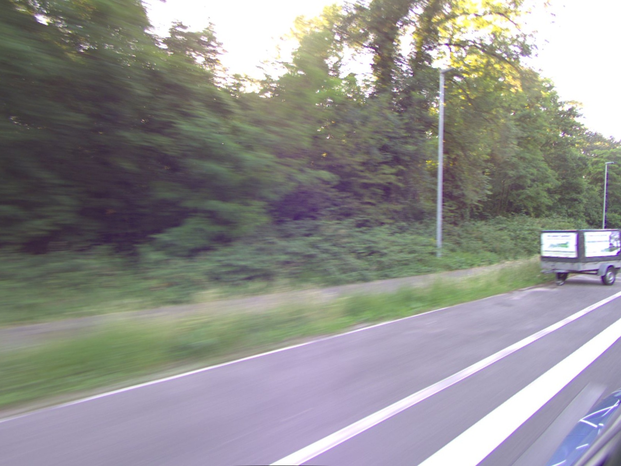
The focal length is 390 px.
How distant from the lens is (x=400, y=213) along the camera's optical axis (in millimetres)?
22682

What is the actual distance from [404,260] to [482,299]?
6208 millimetres

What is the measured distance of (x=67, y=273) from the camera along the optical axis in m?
8.14

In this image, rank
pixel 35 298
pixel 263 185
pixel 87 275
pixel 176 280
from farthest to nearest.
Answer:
1. pixel 263 185
2. pixel 176 280
3. pixel 87 275
4. pixel 35 298

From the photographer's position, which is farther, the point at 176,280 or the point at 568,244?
the point at 568,244

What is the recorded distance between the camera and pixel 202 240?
10189mm

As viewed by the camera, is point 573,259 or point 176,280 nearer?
point 176,280

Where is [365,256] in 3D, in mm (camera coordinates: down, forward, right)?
(793, 14013, 1948)

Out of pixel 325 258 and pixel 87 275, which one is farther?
pixel 325 258

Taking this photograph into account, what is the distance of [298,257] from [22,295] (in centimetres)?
698

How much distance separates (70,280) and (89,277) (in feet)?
1.30

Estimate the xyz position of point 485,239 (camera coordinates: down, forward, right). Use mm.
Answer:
(342, 22278, 9717)

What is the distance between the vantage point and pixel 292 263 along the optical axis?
11.4 meters

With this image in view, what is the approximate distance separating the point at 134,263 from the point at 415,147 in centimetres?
1442

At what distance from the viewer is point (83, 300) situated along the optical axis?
7.25 metres

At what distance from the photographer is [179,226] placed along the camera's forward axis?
10.0m

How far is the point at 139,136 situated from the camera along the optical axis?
31.4 feet

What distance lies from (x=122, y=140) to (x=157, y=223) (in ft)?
9.64

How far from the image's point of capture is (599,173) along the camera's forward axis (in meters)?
53.4

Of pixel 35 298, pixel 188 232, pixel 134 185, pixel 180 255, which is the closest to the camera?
pixel 35 298

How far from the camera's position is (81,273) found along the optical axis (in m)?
8.07

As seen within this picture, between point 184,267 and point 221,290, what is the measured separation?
1.02 meters

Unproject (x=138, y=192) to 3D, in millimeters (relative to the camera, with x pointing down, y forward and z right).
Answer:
(-1294, 12343, -5683)
